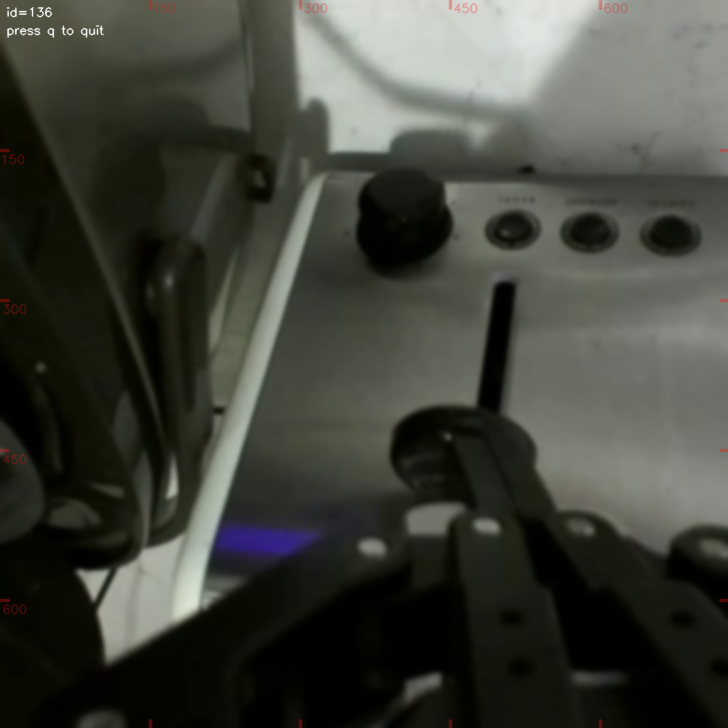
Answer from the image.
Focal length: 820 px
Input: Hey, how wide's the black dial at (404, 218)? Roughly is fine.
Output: 3 cm
